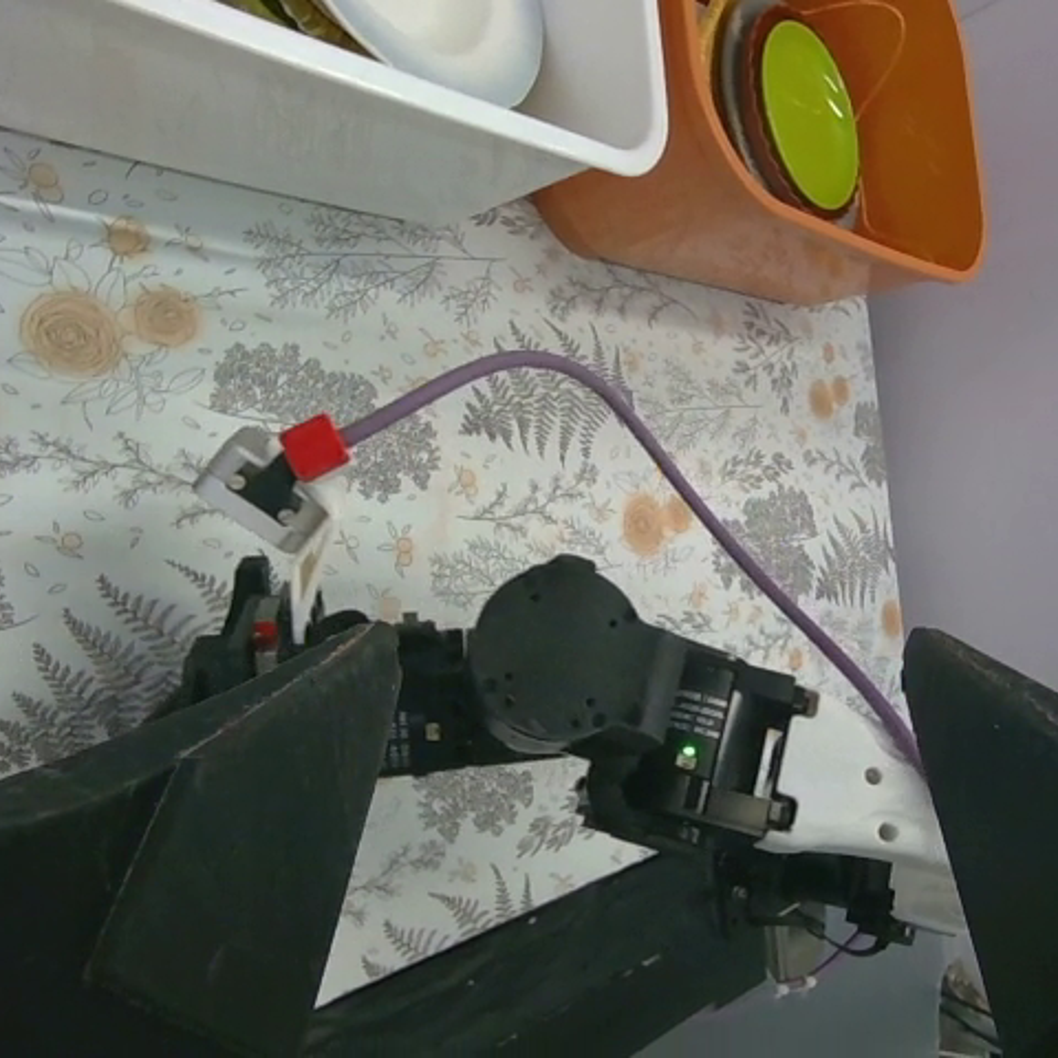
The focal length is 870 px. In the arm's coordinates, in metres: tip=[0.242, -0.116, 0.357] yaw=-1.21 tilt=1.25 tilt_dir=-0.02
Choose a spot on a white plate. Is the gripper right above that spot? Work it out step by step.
White plate: pixel (470, 45)
Going straight down, the gripper lands at: (81, 679)
Error right in the image ≈ 0.099 m
Error up in the image ≈ 0.314 m
Image right, in the arm's axes = (cos(yaw), sin(yaw)) = (cos(-1.21), sin(-1.21)) = (0.353, -0.936)
Image up, in the arm's axes = (-sin(yaw), cos(yaw)) = (0.936, 0.353)
Move = error right × image right + error up × image up = 0.099 × (0.353, -0.936) + 0.314 × (0.936, 0.353) = (0.329, 0.018) m
Goal = tip + move = (0.242, -0.116) + (0.329, 0.018) = (0.571, -0.098) m
Length of the move = √(0.329² + 0.018²) = 0.329 m
Lined up (within 0.02 m)? 0.329 ≥ 0.02, so no
